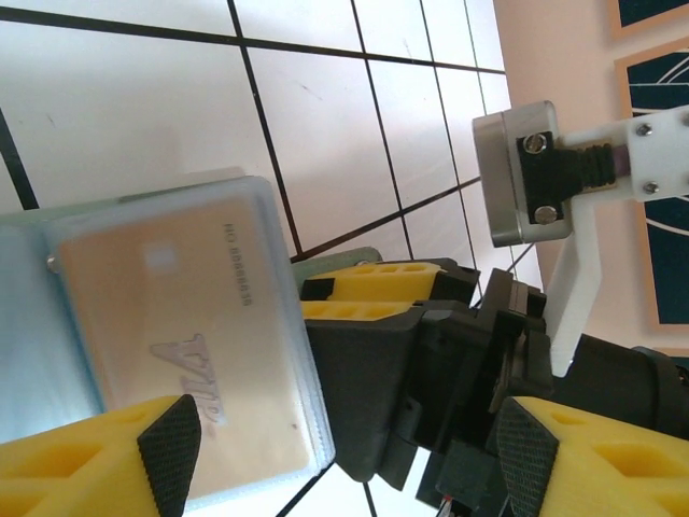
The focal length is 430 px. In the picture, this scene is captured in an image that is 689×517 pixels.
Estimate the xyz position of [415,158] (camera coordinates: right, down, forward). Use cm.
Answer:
(5.1, -7.2, 30.0)

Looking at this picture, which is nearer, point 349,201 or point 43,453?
point 43,453

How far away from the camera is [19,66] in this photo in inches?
4.80

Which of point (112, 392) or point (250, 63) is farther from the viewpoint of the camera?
point (250, 63)

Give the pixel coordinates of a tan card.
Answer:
(183, 345)

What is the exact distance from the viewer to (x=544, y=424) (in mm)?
75

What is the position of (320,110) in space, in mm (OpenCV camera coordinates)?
(-12, -79, 224)

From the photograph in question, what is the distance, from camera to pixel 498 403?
11.0 centimetres

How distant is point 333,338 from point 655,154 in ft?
0.334

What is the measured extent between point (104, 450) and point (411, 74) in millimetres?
302

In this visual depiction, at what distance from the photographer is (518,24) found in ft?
1.631

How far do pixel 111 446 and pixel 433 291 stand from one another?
13.3 centimetres

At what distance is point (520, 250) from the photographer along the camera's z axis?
469 mm

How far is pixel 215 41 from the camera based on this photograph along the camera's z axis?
0.176m

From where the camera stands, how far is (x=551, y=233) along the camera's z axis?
0.122m

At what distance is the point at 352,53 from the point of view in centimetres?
25.2

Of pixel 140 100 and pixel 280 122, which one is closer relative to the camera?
pixel 140 100

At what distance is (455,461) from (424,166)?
23.1cm
